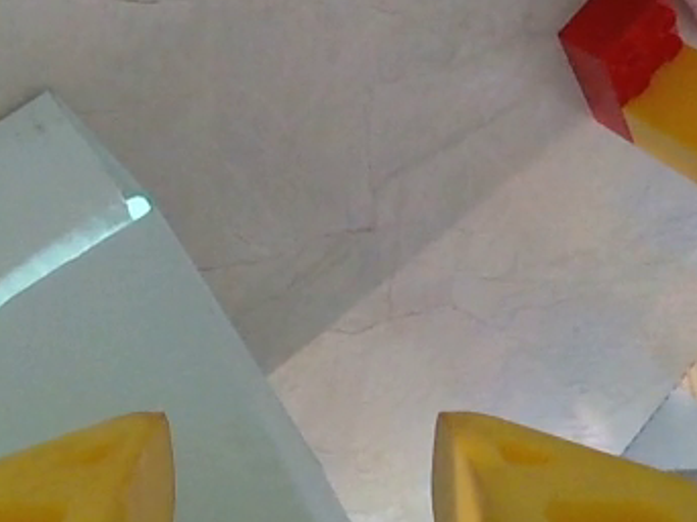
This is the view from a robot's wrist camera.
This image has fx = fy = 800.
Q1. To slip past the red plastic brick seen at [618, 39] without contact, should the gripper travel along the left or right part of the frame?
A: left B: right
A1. A: left

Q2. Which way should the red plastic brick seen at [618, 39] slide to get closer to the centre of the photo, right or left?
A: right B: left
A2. B: left

